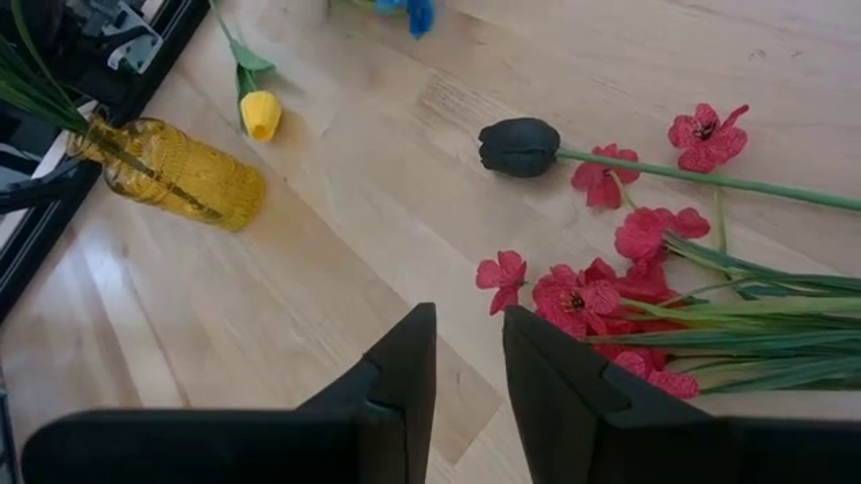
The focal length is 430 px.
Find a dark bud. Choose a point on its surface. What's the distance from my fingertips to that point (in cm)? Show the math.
Where the fingertips would meet: at (474, 318), depth ≈ 10.9 cm
Dark bud: at (518, 148), depth ≈ 24.0 cm
Ahead = object depth - fingertip depth = 24.0 - 10.9 = 13.1 cm
Right of the fingertips ≈ 3.7 cm
Down from the fingertips ≈ -7.2 cm
Straight-line distance = √(ahead² + right² + down²) = √(13.1² + 3.7² + (-7.2)²) = 15.4 cm
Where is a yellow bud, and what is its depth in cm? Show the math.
Location: (258, 106)
Edge pixels: (261, 90), (261, 140)
Size in the image = 140 - 90 = 50 px
Actual size ≈ 4.3 cm
Depth = focal length × actual size / size in the image = 430 × 4.3 / 50 = 37.0 cm
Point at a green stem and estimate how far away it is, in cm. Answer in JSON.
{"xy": [797, 194], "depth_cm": 19.1}
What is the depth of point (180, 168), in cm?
32.6
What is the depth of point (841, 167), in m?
0.190
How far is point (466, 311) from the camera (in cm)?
25.7
